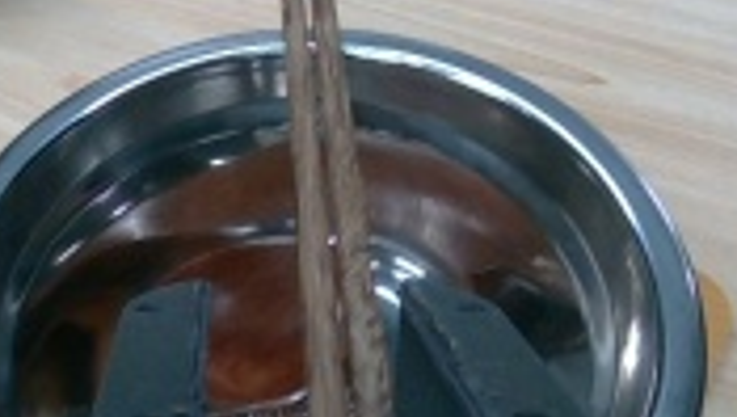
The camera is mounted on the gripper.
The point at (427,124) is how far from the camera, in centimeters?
20.3 centimeters, roughly.
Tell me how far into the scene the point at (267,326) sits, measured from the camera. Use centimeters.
The camera is 19.0 centimeters from the point at (267,326).
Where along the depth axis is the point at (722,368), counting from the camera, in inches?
It's roughly 8.3 inches from the lens.
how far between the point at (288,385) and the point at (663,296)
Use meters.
I'd say 0.070 meters.
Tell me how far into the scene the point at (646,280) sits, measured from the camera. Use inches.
Close to 6.5 inches.
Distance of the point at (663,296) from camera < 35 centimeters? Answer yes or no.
yes
